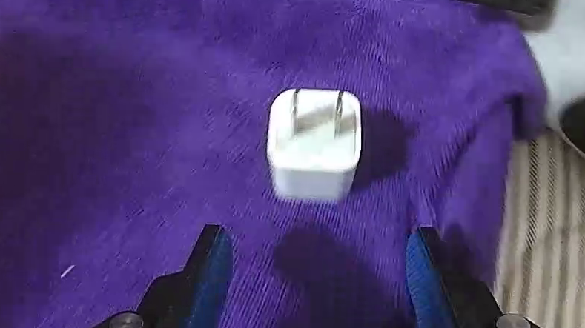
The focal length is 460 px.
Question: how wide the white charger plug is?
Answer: That'd be about 0.028 m.

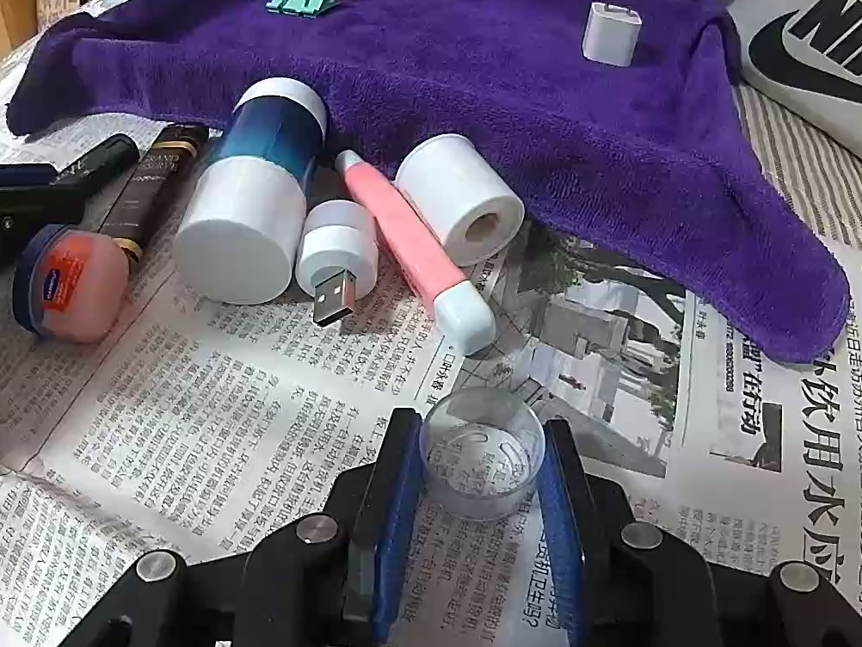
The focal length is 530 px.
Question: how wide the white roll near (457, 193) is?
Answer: That'd be about 0.025 m.

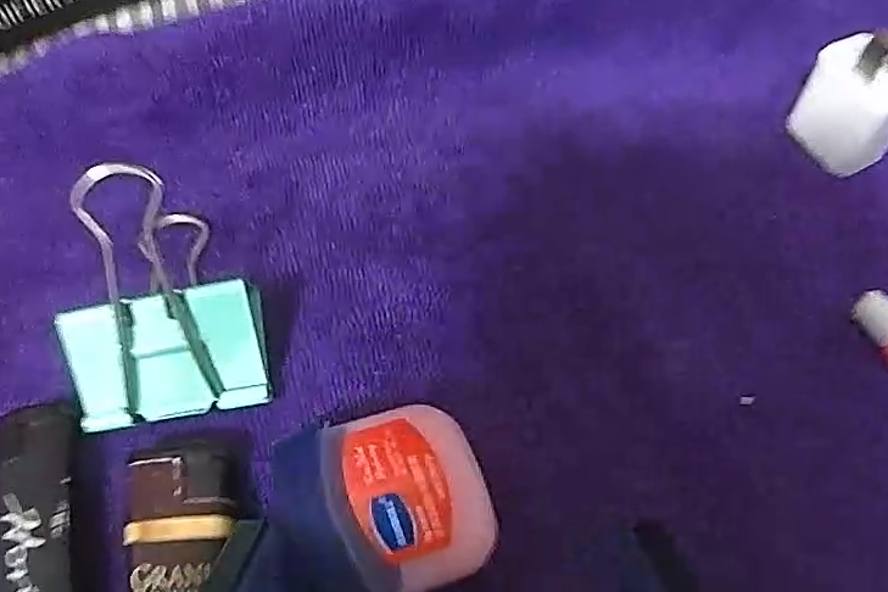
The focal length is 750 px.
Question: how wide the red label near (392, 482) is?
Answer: That'd be about 0.017 m.

